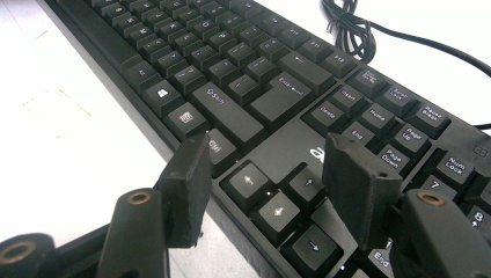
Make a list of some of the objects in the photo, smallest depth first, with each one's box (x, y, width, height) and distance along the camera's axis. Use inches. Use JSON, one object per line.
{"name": "black computer keyboard", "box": [46, 0, 445, 277], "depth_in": 5.6}
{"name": "black cable", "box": [322, 0, 169, 78], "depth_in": 7.8}

